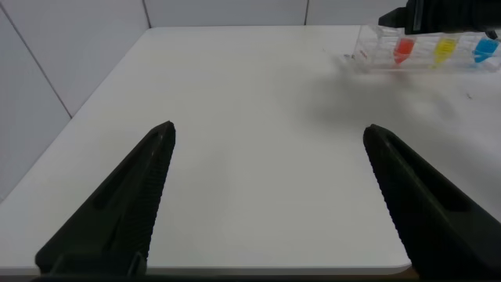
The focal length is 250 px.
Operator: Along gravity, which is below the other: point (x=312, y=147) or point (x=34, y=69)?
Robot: point (x=312, y=147)
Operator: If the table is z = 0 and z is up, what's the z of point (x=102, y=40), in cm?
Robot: 5.4 centimeters
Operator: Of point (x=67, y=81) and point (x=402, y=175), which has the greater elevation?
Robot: point (x=402, y=175)
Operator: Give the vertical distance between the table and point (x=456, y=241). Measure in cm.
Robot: 16.4 centimeters
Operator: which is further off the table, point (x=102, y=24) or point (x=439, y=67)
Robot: point (x=102, y=24)
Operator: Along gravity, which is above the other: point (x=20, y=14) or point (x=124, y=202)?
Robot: point (x=124, y=202)
